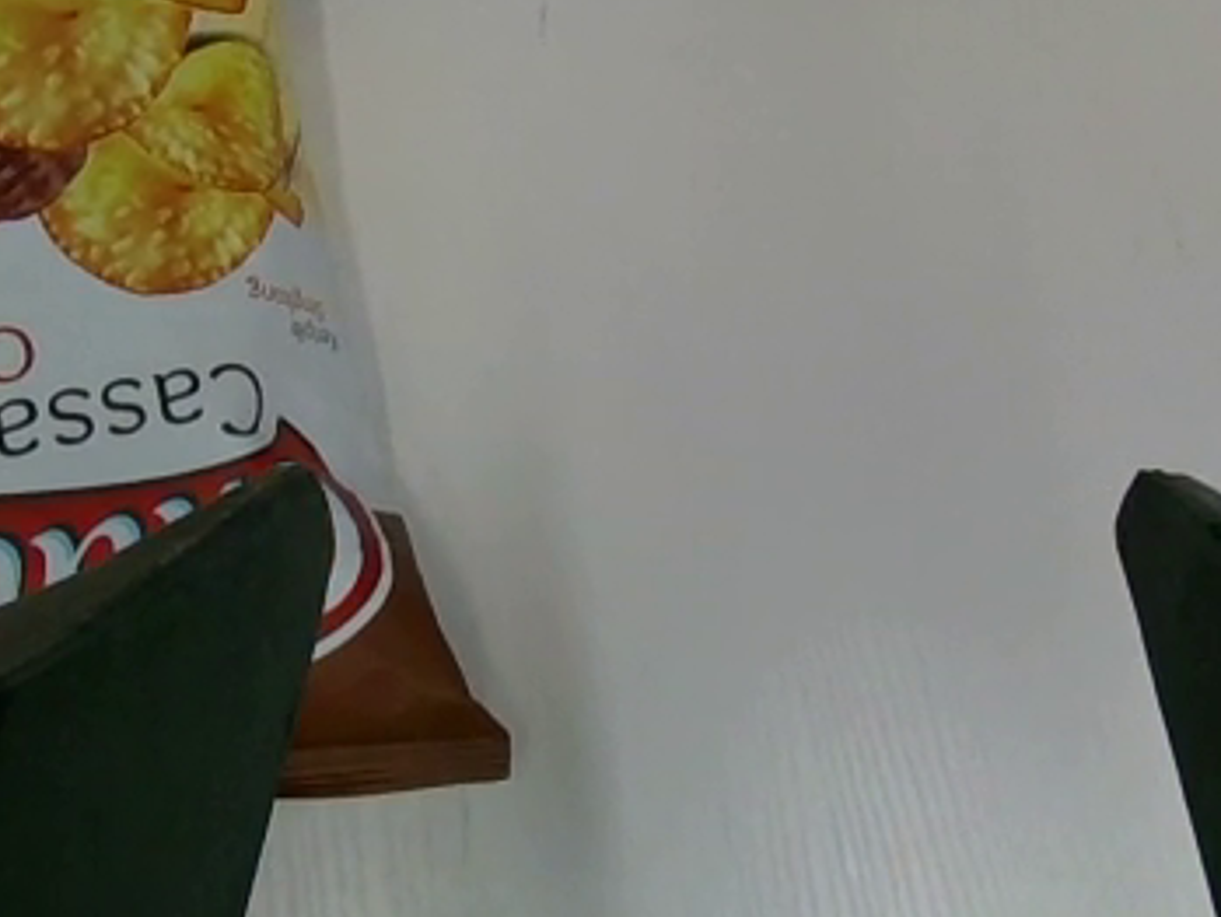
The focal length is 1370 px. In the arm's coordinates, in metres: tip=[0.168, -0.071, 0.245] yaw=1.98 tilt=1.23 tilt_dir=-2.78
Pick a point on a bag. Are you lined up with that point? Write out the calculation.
Bag: at (22, 278)
Going straight down, the gripper lands at: (629, 712)
Error right in the picture ≈ -0.147 m
Error up in the picture ≈ 0.086 m
Picture right, in the arm's axes = (cos(yaw), sin(yaw)) = (cos(1.98), sin(1.98)) = (-0.398, 0.917)
Picture up, in the arm's axes = (-sin(yaw), cos(yaw)) = (-0.917, -0.398)
Move = error right * picture right + error up * picture up = -0.147 * (-0.398, 0.917) + 0.086 * (-0.917, -0.398) = (-0.020, -0.169) m
Target = tip + move = (0.168, -0.071) + (-0.020, -0.169) = (0.148, -0.240) m
Length of the move = sqrt((-0.020)^2 + (-0.169)^2) = 0.170 m
Lined up (within 0.02 m)? 0.170 >= 0.02, so no
